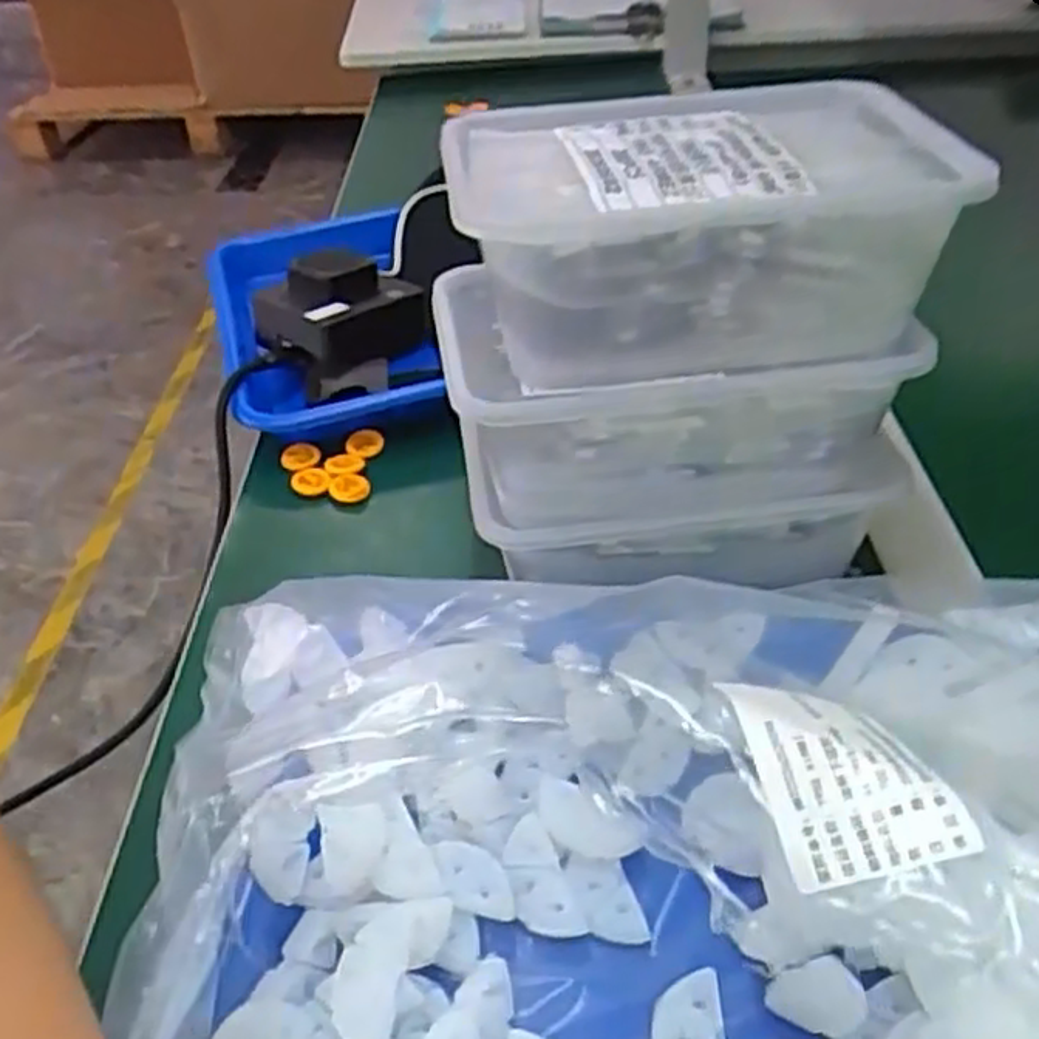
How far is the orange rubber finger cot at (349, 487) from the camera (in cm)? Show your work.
Opposite edges: (328, 489), (371, 489)
True span ≈ 2.1 cm
Span in the image = 371 − 328 = 43 px
Focal length ≈ 1000 px
Distance = focal length × true span ÷ span in the image = 1000 × 2.1 ÷ 43 = 48.8 cm
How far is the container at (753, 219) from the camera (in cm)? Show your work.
Opposite edges: (455, 226), (999, 170)
True span ≈ 19.5 cm
Span in the image = √((999 − 455)² + (226 − 170)²) = 547 px
Distance = focal length × true span ÷ span in the image = 1000 × 19.5 ÷ 547 = 35.6 cm
